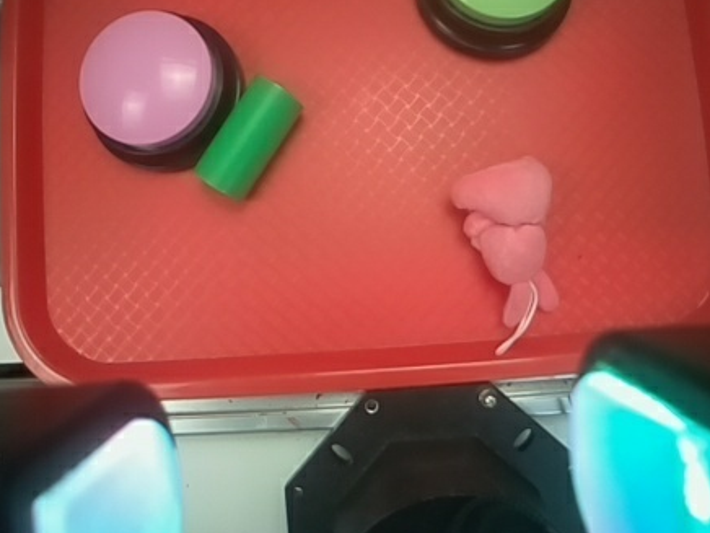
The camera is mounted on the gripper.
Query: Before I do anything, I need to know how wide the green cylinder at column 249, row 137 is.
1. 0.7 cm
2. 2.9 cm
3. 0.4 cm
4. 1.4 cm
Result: 2.
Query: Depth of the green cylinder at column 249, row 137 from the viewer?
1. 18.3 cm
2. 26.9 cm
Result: 2.
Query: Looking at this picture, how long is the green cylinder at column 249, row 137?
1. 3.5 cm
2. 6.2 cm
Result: 2.
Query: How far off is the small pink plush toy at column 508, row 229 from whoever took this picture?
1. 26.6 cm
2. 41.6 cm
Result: 1.
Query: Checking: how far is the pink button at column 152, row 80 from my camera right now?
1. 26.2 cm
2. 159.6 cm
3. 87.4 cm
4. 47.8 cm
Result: 1.
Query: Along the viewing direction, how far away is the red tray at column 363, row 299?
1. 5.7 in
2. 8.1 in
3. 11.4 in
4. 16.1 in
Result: 3.
